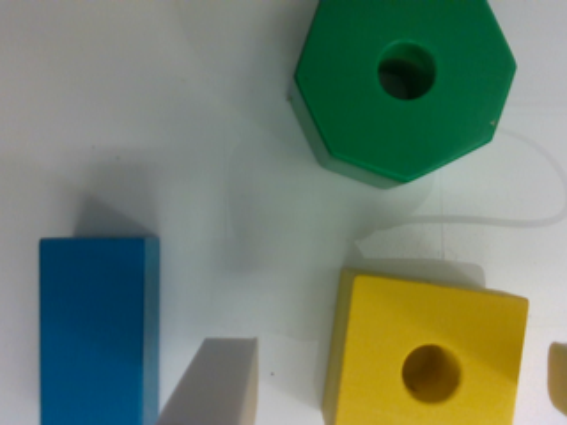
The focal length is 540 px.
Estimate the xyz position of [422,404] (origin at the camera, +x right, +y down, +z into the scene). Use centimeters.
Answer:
(3.9, 5.5, 15.6)

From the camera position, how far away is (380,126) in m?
0.15

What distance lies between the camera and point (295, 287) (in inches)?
7.20

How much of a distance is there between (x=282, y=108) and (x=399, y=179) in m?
0.05

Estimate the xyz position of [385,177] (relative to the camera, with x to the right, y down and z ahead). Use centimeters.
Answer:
(2.9, -1.0, 15.7)

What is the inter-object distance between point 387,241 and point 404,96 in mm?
49

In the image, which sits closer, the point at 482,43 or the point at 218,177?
the point at 482,43

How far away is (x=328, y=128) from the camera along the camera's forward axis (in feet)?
0.51

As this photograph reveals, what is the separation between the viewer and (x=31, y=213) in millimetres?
180

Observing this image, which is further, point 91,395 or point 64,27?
point 64,27

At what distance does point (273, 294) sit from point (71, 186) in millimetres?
76

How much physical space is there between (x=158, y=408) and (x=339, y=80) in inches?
4.62

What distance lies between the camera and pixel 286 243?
0.18m

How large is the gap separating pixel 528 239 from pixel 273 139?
93 mm

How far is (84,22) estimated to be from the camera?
18.0 cm

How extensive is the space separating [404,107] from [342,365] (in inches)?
2.98

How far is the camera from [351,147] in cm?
15.4

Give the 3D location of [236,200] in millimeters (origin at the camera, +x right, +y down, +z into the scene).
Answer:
(-16, -3, 182)

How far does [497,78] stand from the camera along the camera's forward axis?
0.16 m

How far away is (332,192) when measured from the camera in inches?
7.22

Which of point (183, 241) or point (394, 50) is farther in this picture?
point (183, 241)
